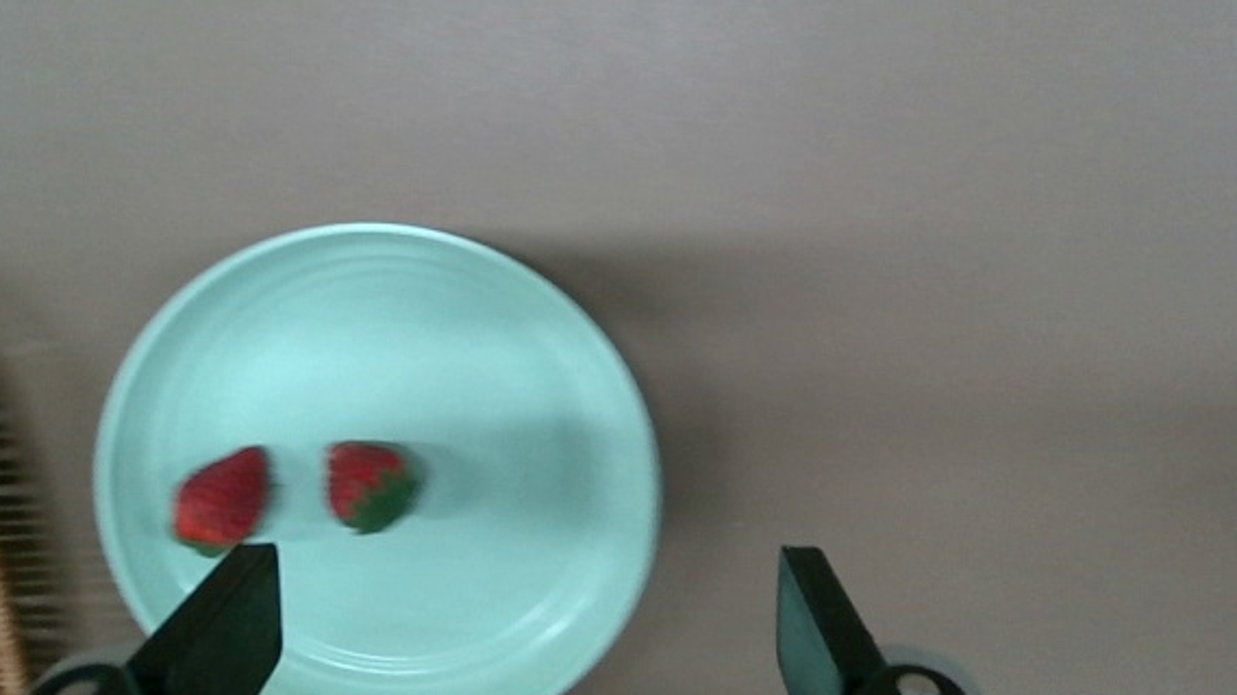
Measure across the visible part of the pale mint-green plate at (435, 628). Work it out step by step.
Real size ≈ 20.0 cm
Edges: (166, 306), (597, 661)
Apparent size = sqrt((597 - 166)^2 + (661 - 306)^2) = 558 px
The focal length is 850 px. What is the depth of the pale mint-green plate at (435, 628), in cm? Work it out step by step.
Depth = focal length * real size / apparent size = 850 * 20.0 / 558 = 30.5 cm
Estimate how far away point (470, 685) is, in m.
0.32
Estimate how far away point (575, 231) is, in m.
0.31
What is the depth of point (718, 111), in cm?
30.4
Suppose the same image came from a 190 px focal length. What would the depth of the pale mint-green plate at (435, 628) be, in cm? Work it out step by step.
Depth = focal length * real size / apparent size = 190 * 20.0 / 558 = 6.8 cm
